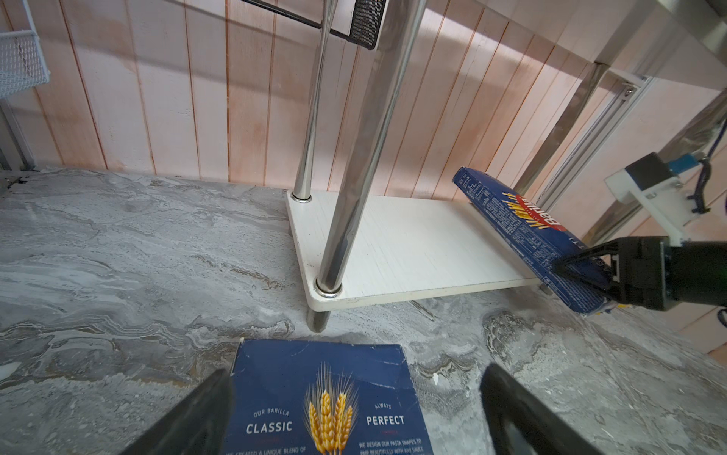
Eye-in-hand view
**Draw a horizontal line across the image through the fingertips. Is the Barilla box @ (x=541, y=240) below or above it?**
The Barilla box @ (x=541, y=240) appears above the fingertips in the image.

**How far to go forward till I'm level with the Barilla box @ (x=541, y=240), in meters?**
About 0.236 m, forward only.

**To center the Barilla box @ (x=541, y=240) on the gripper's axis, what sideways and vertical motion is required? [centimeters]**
Shift 24.6 cm right and 7.5 cm down.

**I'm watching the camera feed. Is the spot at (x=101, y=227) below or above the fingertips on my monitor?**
The spot at (x=101, y=227) appears above the fingertips in the image.

